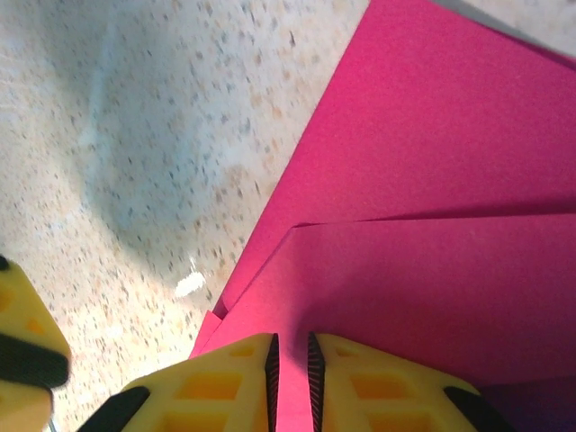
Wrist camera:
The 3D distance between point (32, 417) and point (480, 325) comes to 113 mm.
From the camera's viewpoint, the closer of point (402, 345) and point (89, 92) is point (402, 345).
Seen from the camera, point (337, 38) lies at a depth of 84 mm.
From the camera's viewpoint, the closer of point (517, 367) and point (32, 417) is point (517, 367).
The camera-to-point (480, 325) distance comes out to 66 mm.
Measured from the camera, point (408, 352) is 75 mm away.
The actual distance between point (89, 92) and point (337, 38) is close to 139 mm.
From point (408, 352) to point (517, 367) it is 20 mm.
